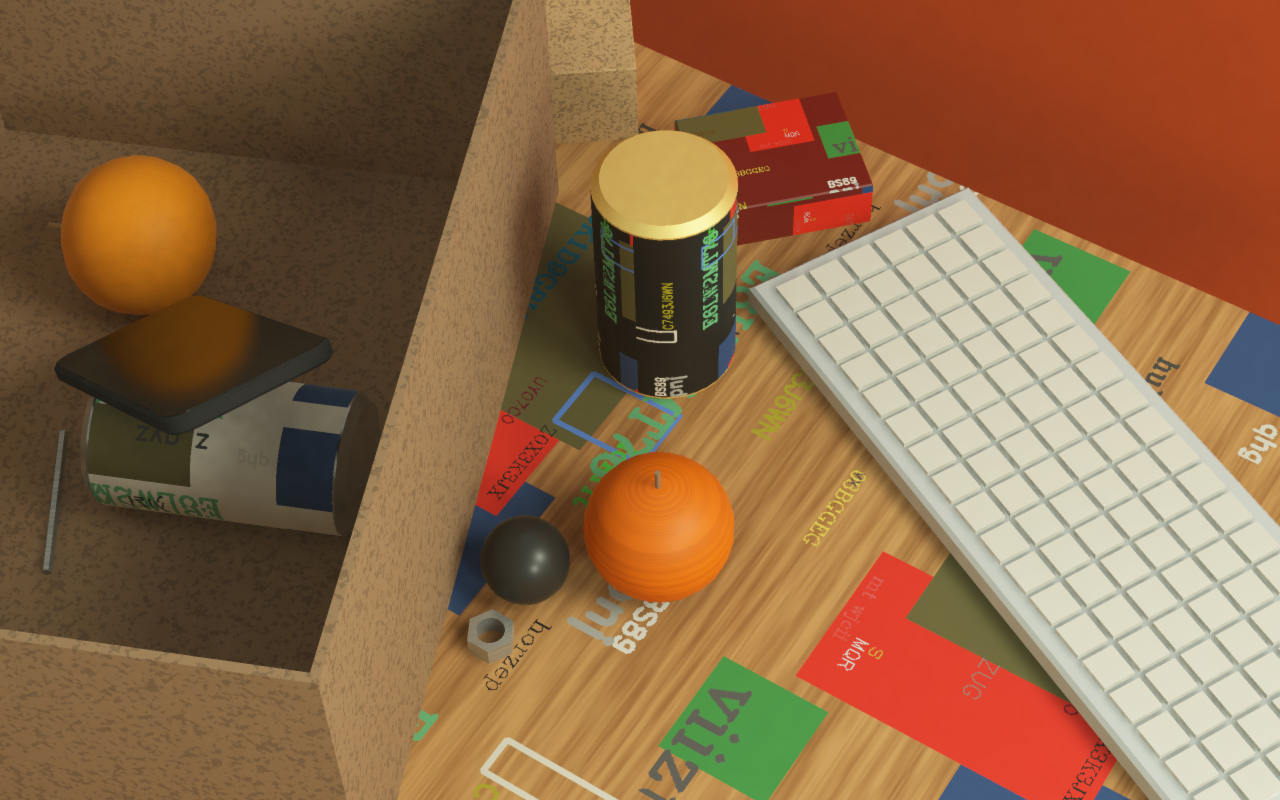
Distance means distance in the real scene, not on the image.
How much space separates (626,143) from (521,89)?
0.057m

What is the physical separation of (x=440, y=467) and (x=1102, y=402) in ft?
1.045

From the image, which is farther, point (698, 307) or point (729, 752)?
point (698, 307)

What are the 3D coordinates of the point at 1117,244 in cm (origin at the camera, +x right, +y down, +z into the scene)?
(32.0, -10.4, 159.1)

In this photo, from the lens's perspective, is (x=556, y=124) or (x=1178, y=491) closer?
(x=1178, y=491)

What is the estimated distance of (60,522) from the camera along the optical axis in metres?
1.095

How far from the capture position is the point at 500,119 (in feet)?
3.428

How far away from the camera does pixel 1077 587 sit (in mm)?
1044

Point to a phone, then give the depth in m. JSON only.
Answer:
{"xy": [192, 363], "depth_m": 1.004}

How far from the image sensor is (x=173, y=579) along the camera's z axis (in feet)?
3.524

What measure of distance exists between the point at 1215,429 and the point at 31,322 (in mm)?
575

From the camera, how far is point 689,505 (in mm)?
1025

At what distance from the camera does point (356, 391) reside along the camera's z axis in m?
1.066

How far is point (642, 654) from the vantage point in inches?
41.26

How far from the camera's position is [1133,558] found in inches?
41.46

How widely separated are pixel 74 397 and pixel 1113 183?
72.6cm

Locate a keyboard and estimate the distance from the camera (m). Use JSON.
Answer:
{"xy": [1056, 488], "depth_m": 1.077}

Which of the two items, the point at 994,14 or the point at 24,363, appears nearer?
the point at 24,363

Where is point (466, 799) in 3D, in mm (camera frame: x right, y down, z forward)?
(-73, 169, 1006)
